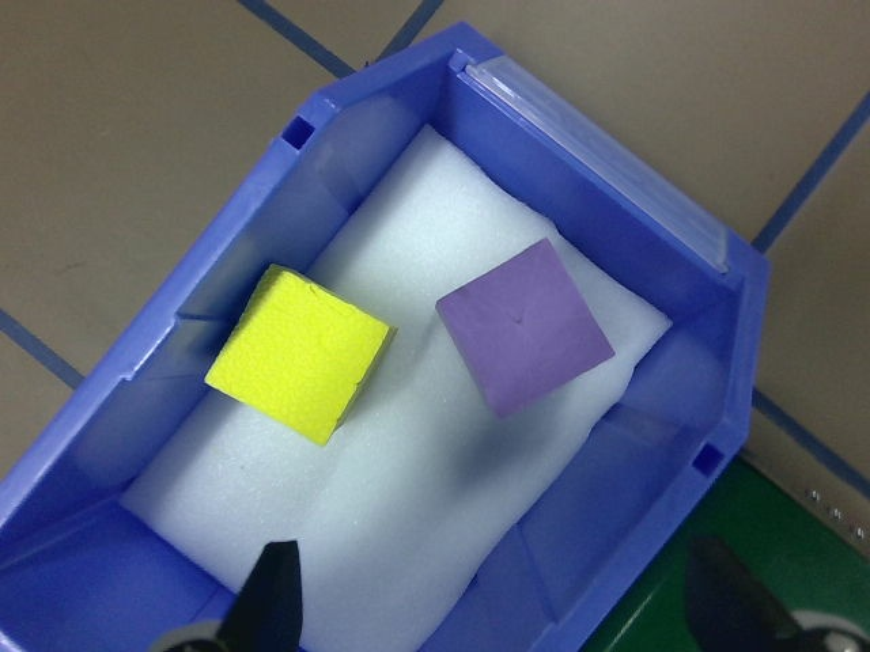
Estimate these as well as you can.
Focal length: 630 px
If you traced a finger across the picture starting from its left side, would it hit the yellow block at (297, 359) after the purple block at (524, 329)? No.
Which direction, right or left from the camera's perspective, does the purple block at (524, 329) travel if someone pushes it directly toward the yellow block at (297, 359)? Left.
